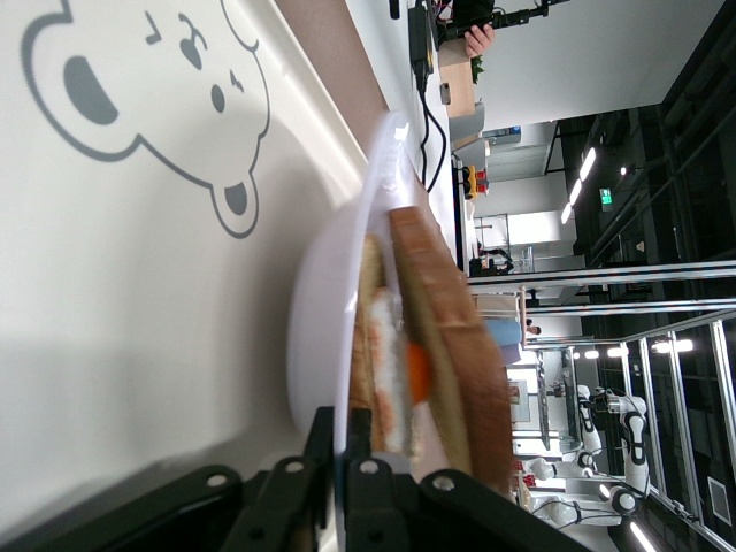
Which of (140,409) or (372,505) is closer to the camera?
(372,505)

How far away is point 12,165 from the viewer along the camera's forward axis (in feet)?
0.31

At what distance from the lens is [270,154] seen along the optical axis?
21.4 cm

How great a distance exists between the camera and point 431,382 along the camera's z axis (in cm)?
19.3

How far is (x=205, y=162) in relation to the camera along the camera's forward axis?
0.536 feet

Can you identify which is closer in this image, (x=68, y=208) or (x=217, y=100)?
(x=68, y=208)

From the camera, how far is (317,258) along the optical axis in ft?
0.61

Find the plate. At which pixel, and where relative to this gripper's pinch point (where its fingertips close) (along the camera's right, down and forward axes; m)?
(316,344), offset (-0.011, -0.038, 0.006)

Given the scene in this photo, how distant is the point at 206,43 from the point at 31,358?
0.428 ft

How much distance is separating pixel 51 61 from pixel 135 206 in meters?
0.04

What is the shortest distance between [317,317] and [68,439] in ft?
0.29

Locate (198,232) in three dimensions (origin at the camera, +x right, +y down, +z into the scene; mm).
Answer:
(-61, -17, 157)

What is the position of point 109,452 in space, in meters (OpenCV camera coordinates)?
(-0.067, 0.044, 0.114)

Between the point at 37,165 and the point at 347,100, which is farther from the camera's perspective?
the point at 347,100

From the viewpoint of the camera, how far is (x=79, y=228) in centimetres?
11.0

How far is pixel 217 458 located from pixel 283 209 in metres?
0.12

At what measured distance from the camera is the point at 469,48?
1313 millimetres

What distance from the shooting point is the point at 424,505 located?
0.11m
